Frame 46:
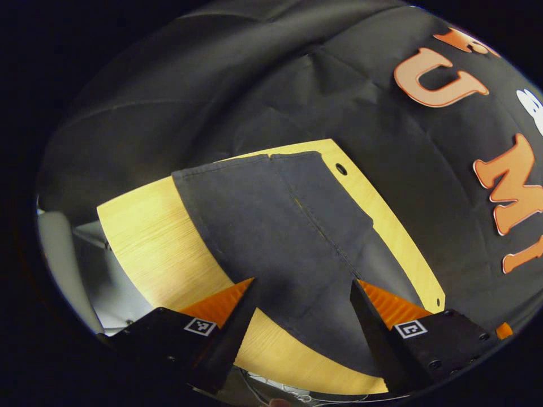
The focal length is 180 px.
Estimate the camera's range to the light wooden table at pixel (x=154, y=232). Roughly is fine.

229 mm.

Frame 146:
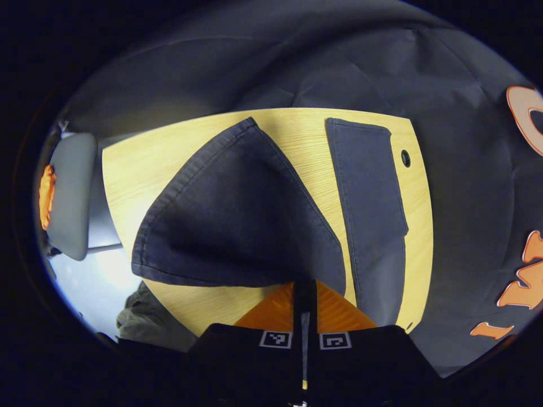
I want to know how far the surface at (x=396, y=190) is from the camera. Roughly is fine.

383 mm.

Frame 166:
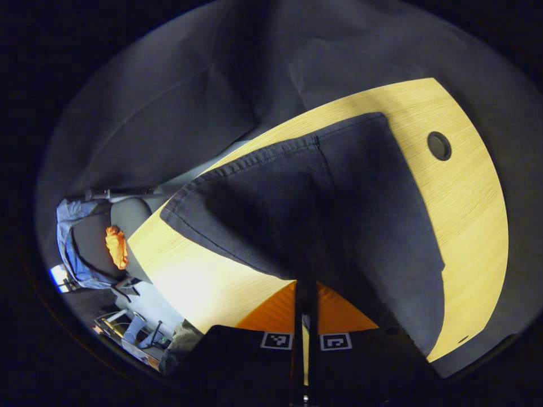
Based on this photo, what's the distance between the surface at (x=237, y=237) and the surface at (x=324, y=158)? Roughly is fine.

175 mm.

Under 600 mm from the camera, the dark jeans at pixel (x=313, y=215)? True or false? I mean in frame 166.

True.

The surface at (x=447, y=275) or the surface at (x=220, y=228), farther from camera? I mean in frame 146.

The surface at (x=447, y=275).

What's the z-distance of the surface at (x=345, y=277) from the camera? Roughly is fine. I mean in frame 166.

239 mm.

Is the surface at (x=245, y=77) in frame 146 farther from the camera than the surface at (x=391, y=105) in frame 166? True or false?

True.

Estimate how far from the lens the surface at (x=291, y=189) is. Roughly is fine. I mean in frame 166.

253 mm.

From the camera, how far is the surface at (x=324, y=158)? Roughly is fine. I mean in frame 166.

241 mm.

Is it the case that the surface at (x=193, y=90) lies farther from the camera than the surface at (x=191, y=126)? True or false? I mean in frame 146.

True.

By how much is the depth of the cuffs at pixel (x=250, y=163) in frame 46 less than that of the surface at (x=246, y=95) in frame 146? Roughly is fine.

329 mm.

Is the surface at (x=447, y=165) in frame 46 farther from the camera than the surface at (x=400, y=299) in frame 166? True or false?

True.

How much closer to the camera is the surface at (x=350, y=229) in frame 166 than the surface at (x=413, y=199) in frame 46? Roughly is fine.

345 mm.

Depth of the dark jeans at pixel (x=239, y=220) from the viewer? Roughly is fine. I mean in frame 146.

222 mm.

